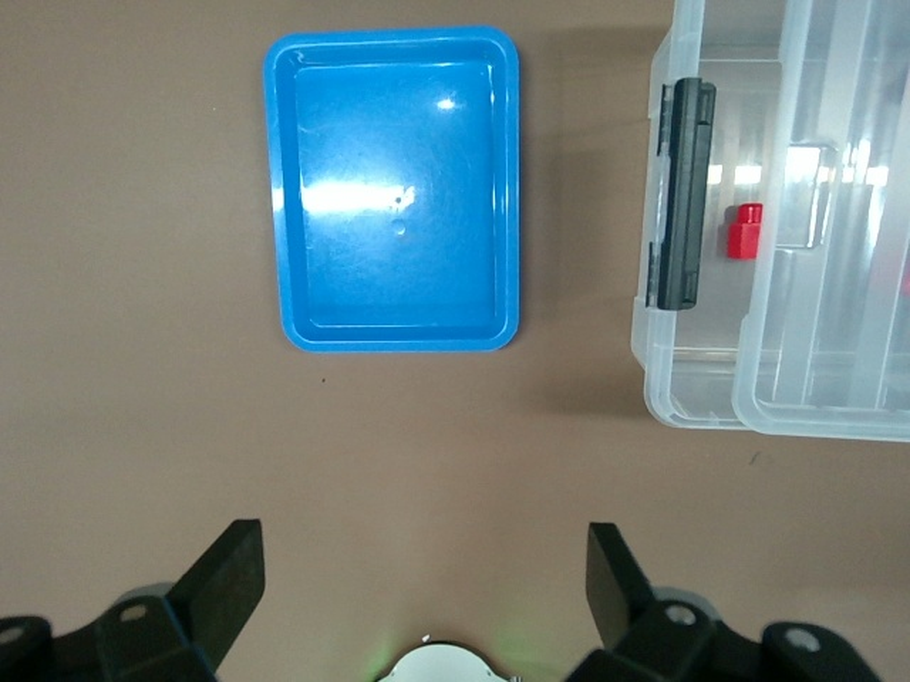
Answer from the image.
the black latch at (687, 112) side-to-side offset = right: 7.3 inches
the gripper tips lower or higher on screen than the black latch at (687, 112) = lower
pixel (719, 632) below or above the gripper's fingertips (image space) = below
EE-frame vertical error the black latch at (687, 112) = up: 8.7 inches
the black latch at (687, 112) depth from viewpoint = 16.6 inches
